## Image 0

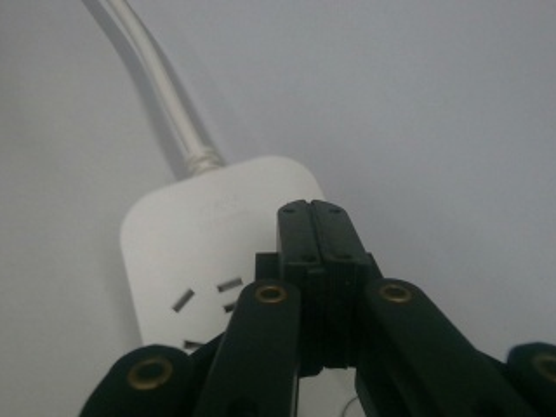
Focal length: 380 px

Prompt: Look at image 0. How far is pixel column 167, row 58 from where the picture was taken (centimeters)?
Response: approx. 19.1 centimetres

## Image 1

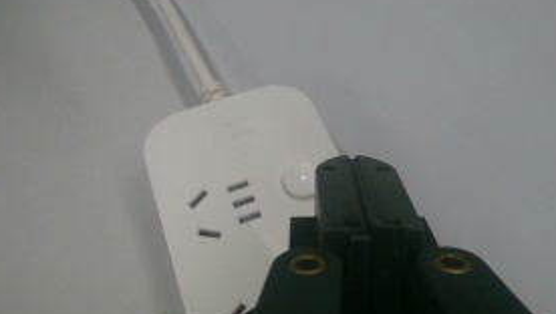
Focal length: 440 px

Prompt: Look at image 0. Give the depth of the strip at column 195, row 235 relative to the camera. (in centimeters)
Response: approx. 11.9 centimetres

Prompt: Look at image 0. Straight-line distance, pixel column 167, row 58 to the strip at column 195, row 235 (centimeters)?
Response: approx. 11.6 centimetres

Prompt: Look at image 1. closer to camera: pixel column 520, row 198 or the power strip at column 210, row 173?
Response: the power strip at column 210, row 173

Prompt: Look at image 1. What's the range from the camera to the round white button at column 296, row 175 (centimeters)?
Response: approx. 15.6 centimetres

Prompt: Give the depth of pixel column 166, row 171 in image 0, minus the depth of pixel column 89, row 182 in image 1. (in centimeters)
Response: -2.9 centimetres

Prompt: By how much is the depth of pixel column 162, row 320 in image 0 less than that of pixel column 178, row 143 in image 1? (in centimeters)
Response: 5.7 centimetres

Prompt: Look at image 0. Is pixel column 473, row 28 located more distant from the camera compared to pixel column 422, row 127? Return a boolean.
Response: true

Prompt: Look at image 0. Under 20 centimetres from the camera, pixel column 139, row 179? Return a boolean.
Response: true

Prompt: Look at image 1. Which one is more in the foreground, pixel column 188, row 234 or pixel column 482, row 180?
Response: pixel column 188, row 234

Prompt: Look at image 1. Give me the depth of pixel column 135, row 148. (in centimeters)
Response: approx. 20.2 centimetres

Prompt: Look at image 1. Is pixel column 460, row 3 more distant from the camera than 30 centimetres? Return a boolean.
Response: false

